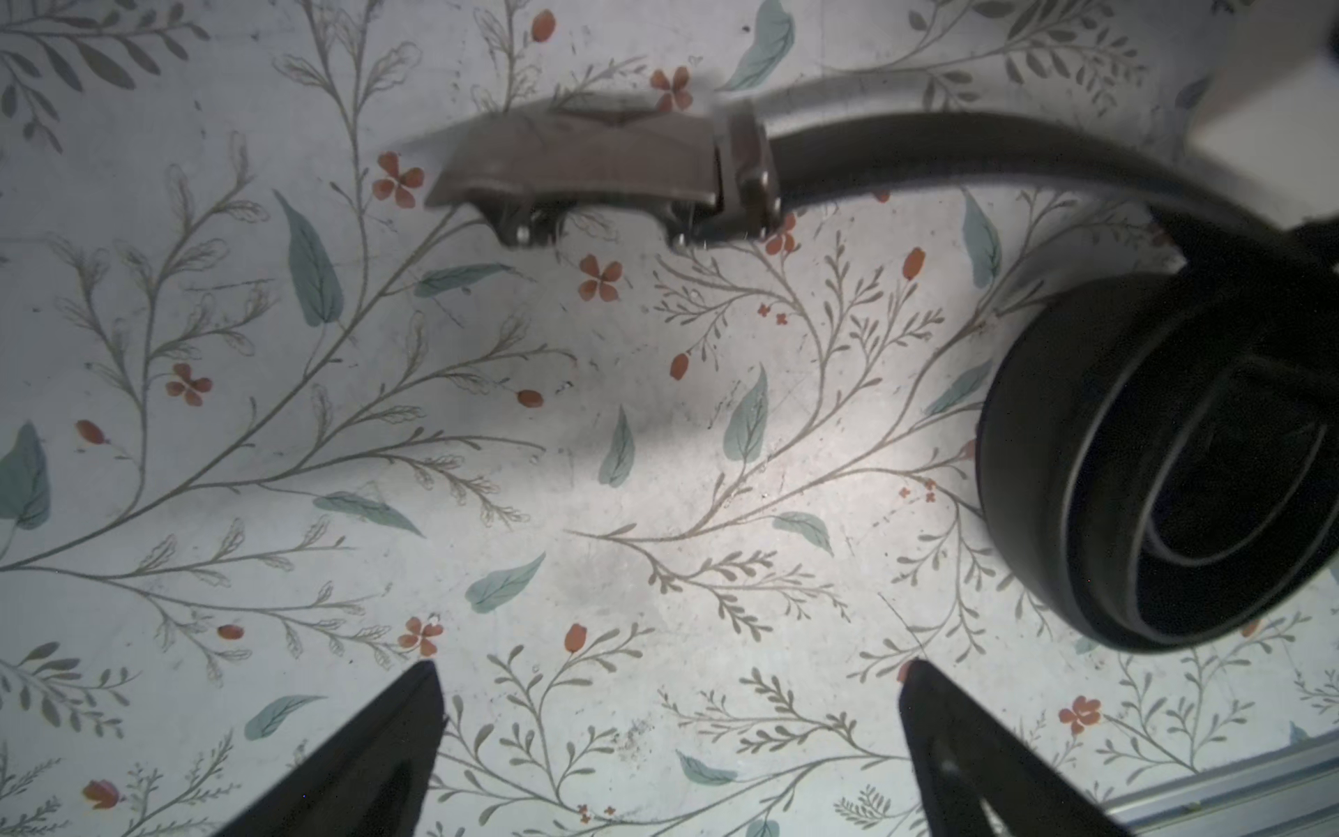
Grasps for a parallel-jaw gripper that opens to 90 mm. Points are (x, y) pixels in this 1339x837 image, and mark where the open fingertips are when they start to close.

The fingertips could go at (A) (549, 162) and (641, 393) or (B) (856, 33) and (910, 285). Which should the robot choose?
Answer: B

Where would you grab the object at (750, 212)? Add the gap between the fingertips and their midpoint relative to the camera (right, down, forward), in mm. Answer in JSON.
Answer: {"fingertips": [[815, 266], [817, 91]], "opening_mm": 45, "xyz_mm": [43, -66, 139]}

